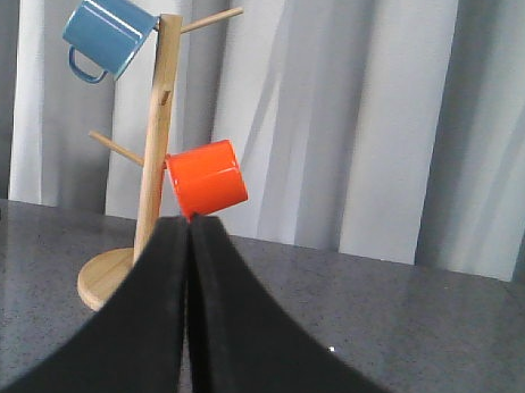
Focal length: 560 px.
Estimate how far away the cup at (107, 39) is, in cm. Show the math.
Physical size: about 6.7 cm
Edge pixels: (71, 14), (133, 57)
Apparent size = sqrt((133 - 71)^2 + (57 - 14)^2) = 75 px
Depth = focal length * physical size / apparent size = 560 * 6.7 / 75 = 50.0 cm
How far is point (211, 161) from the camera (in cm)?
55.0
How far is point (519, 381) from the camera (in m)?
0.519
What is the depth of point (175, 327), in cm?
7.4
